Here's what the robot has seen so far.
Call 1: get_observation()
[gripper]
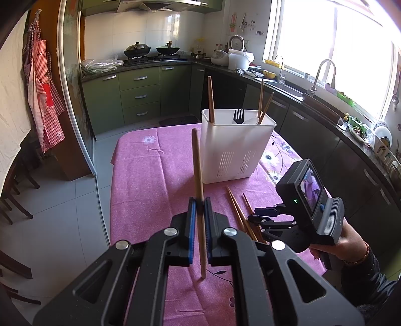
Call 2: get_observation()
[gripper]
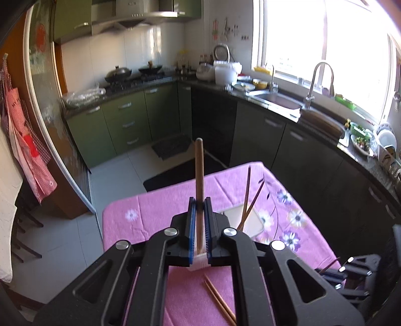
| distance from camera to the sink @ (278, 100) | 1.095 m |
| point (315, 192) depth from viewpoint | 0.749 m |
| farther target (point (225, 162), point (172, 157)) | point (172, 157) |
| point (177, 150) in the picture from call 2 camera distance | 1.816 m |
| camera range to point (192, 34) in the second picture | 1.581 m |
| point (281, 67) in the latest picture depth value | 1.158 m |
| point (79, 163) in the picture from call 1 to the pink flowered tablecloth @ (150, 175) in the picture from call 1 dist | 1.145 m |
